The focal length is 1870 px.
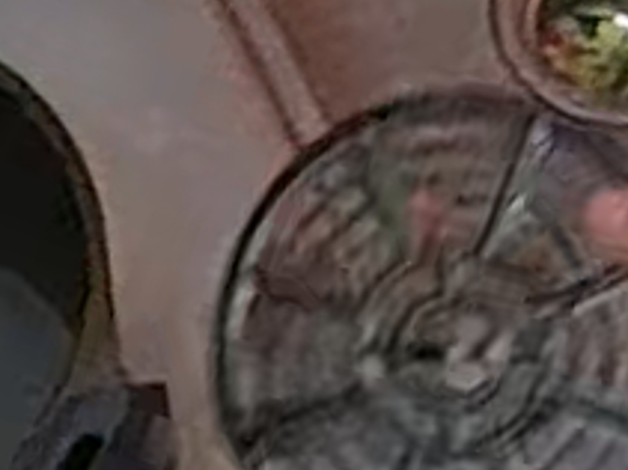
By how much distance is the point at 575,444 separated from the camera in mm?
514

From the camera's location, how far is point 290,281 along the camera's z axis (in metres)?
0.543

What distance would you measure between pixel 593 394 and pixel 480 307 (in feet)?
0.128

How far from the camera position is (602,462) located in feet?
1.680

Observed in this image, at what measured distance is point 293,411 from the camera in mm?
539

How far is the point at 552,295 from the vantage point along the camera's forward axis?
20.29 inches

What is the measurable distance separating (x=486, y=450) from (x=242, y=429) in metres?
0.072

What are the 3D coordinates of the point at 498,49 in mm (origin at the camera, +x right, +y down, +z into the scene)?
(83, -83, 846)

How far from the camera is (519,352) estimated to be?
519 millimetres

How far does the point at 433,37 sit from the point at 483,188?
1.018 feet

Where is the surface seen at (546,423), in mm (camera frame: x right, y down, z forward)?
(64, 52, 517)

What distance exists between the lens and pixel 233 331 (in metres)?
0.547

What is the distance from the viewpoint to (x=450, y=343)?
52.6cm

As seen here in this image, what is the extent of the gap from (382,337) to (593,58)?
41.9cm

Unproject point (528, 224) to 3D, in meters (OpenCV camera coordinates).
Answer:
(0.059, -0.003, 0.518)

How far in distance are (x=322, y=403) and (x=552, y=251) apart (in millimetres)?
80

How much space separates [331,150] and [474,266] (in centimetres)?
5.5

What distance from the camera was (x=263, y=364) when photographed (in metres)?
0.544
